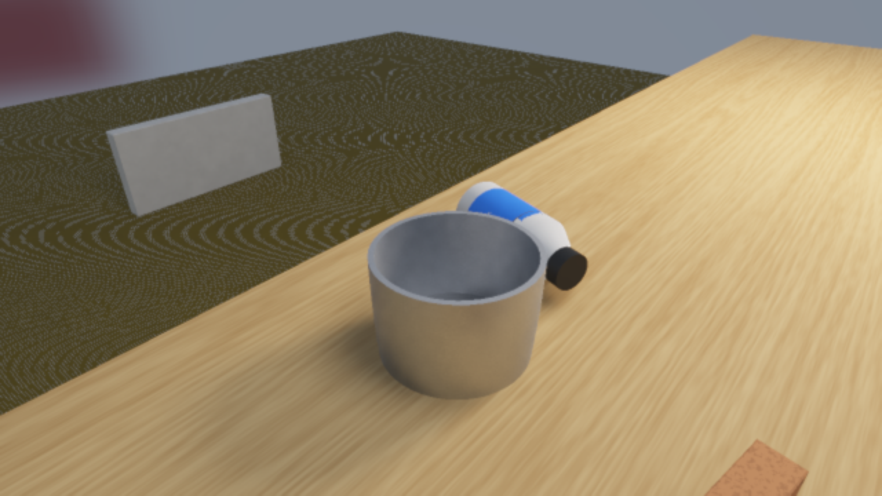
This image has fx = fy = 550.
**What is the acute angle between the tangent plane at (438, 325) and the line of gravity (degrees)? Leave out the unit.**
1

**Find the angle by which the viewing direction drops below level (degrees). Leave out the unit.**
31

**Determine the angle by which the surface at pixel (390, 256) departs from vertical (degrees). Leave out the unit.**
1

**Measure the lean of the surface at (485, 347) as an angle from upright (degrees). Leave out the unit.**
2

